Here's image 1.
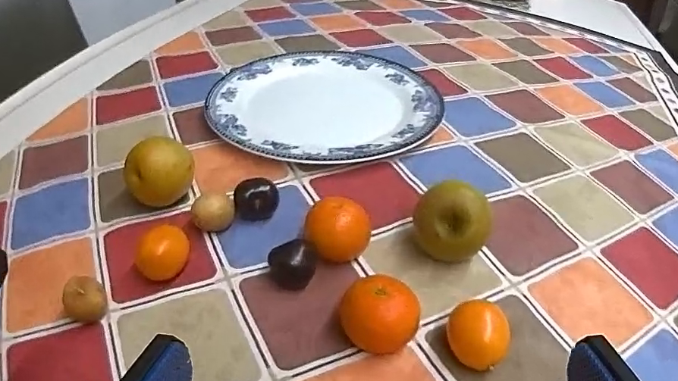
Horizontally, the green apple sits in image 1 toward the right.
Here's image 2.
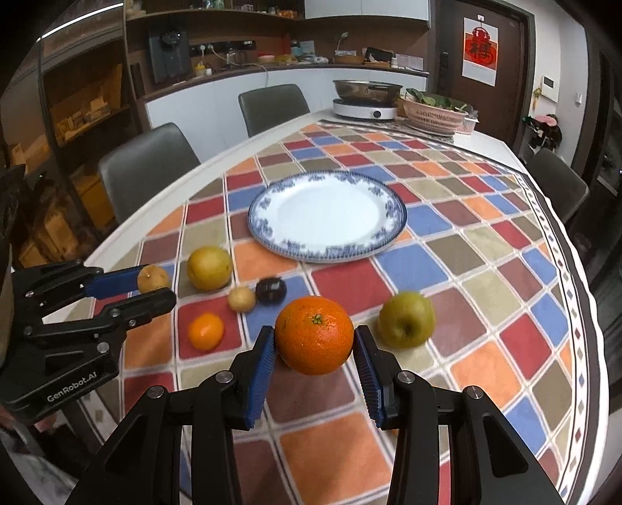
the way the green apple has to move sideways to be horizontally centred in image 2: left.
